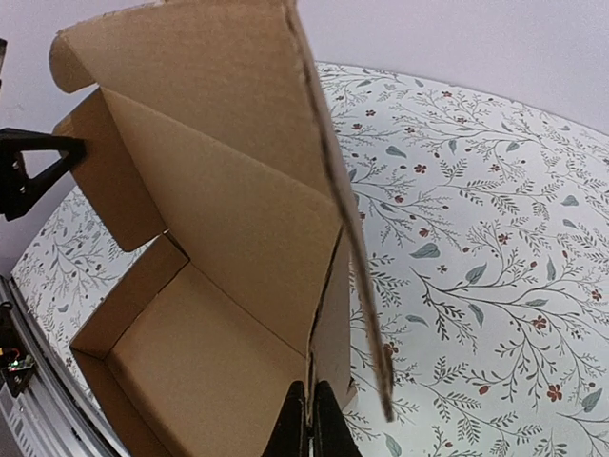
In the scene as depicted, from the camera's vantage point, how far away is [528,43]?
367 millimetres

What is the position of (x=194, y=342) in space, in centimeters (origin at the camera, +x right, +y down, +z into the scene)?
(-12.3, 12.7, 32.9)

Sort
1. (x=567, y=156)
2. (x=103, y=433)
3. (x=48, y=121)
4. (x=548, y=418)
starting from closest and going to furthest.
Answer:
(x=548, y=418) → (x=103, y=433) → (x=567, y=156) → (x=48, y=121)

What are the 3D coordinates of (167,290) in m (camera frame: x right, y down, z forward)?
(-0.172, 0.079, 0.374)

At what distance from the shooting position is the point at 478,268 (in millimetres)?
315

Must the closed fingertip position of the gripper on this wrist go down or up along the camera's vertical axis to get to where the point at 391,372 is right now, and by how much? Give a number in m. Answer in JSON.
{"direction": "down", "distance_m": 0.084}

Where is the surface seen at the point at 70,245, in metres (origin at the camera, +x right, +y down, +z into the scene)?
(-0.408, 0.032, 0.462)

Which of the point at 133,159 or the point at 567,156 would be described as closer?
the point at 133,159

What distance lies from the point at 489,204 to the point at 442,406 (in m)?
0.242

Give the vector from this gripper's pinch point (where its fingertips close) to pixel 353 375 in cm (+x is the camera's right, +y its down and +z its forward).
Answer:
(4.3, 8.7, 18.9)

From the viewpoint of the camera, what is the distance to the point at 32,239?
51.1cm

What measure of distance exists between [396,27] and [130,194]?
1.631 feet

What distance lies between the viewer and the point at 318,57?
0.619 m

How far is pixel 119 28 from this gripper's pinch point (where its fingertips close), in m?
0.177

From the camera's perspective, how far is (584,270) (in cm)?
27.9

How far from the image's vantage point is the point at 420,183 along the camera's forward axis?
395mm

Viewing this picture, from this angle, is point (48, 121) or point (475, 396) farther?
point (48, 121)

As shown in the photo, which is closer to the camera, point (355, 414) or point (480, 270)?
point (355, 414)

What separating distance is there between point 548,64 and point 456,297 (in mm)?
411

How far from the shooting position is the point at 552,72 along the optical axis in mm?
377

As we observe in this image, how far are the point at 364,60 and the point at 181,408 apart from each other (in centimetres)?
63.7

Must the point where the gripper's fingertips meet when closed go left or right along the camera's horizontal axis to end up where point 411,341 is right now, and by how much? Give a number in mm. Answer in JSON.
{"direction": "right", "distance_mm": 101}

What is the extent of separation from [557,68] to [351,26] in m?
0.370

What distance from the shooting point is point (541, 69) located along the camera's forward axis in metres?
0.386

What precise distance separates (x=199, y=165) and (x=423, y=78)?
51.7 cm

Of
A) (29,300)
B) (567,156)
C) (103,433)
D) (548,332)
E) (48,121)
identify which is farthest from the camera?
(48,121)

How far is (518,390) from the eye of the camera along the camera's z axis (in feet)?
0.773
